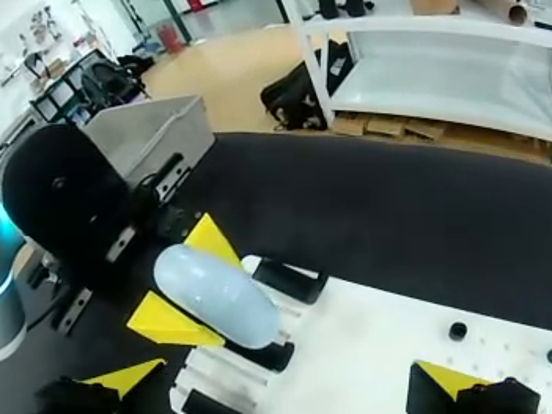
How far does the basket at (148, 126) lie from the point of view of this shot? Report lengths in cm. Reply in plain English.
About 55.5 cm from the camera.
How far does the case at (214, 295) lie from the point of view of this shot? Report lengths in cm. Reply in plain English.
About 11.5 cm from the camera.
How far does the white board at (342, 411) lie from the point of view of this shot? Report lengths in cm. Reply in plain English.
About 19.1 cm from the camera.
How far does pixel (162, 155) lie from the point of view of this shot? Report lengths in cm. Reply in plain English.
About 40.7 cm from the camera.
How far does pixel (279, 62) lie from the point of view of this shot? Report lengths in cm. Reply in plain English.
About 247.8 cm from the camera.
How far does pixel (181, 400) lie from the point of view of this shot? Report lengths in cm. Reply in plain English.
About 23.5 cm from the camera.
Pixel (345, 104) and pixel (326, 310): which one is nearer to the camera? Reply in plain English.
That would be pixel (326, 310).
